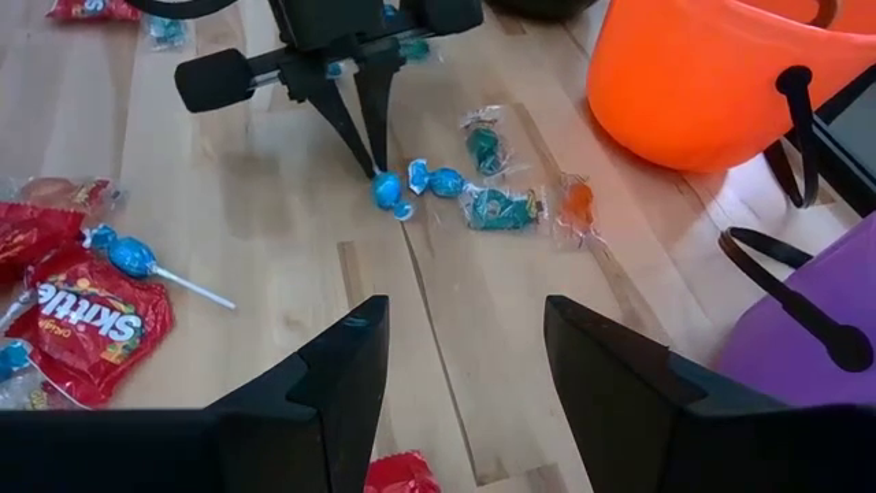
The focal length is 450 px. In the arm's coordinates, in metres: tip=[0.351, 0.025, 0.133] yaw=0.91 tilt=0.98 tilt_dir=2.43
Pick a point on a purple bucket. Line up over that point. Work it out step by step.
Purple bucket: pixel (774, 358)
Going straight down, the gripper lands at: (435, 440)
Gap right in the picture ≈ 0.149 m
Gap up in the picture ≈ 0.026 m
Picture right, in the arm's axes = (cos(yaw), sin(yaw)) = (cos(0.91), sin(0.91)) = (0.614, 0.790)
Picture up, in the arm's axes = (-sin(yaw), cos(yaw)) = (-0.790, 0.614)
Move = gap right × picture right + gap up × picture up = 0.149 × (0.614, 0.790) + 0.026 × (-0.790, 0.614) = (0.071, 0.134) m
Goal = tip + move = (0.351, 0.025) + (0.071, 0.134) = (0.422, 0.159) m
Distance to move = √(0.071² + 0.134²) = 0.152 m
Lined up already (within 0.02 m)? 0.152 ≥ 0.02, so no
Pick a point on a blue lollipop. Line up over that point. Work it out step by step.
Blue lollipop: pixel (126, 251)
Going straight down, the gripper lands at: (435, 440)
Gap right in the picture ≈ -0.174 m
Gap up in the picture ≈ 0.089 m
Picture right, in the arm's axes = (cos(yaw), sin(yaw)) = (cos(0.91), sin(0.91)) = (0.614, 0.790)
Picture up, in the arm's axes = (-sin(yaw), cos(yaw)) = (-0.790, 0.614)
Move = gap right × picture right + gap up × picture up = -0.174 × (0.614, 0.790) + 0.089 × (-0.790, 0.614) = (-0.177, -0.083) m
Goal = tip + move = (0.351, 0.025) + (-0.177, -0.083) = (0.174, -0.058) m
Distance to move = √((-0.177)² + (-0.083)²) = 0.195 m
Lined up already (within 0.02 m)? 0.195 ≥ 0.02, so no
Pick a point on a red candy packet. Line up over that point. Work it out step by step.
Red candy packet: pixel (96, 323)
Going straight down, the gripper lands at: (435, 440)
Gap right in the picture ≈ -0.174 m
Gap up in the picture ≈ 0.046 m
Picture right, in the arm's axes = (cos(yaw), sin(yaw)) = (cos(0.91), sin(0.91)) = (0.614, 0.790)
Picture up, in the arm's axes = (-sin(yaw), cos(yaw)) = (-0.790, 0.614)
Move = gap right × picture right + gap up × picture up = -0.174 × (0.614, 0.790) + 0.046 × (-0.790, 0.614) = (-0.143, -0.109) m
Goal = tip + move = (0.351, 0.025) + (-0.143, -0.109) = (0.208, -0.084) m
Distance to move = √((-0.143)² + (-0.109)²) = 0.180 m
Lined up already (within 0.02 m)? 0.180 ≥ 0.02, so no
